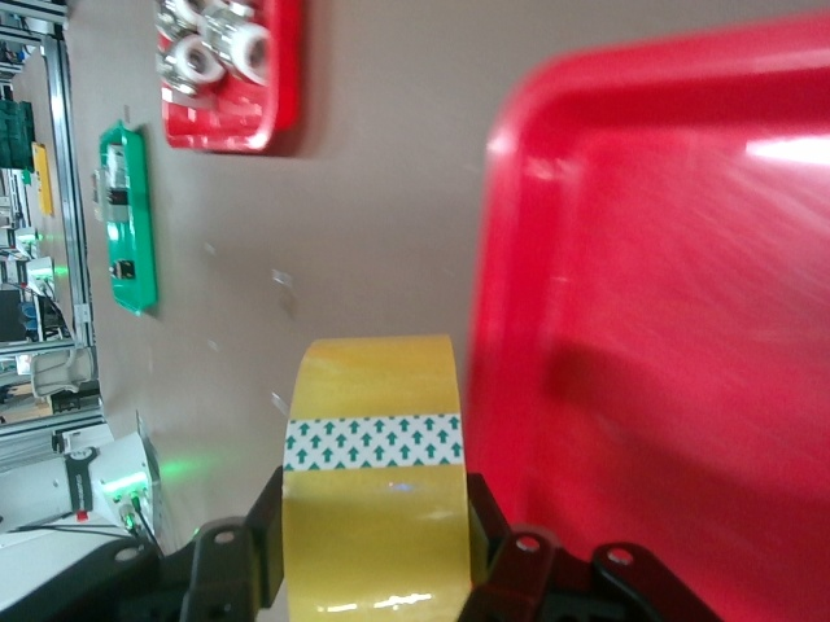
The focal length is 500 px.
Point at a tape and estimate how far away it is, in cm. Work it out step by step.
Position in the image: (376, 528)
Edge pixels: (284, 482), (464, 477)
Apparent span = √((464 − 284)² + (482 − 477)²) = 180 px
Physical span ≈ 5.1 cm
Distance = focal length × physical span ÷ apparent span = 500 × 5.1 ÷ 180 = 14.2 cm
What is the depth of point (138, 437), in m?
1.101
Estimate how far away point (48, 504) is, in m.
0.975
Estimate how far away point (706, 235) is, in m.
0.183
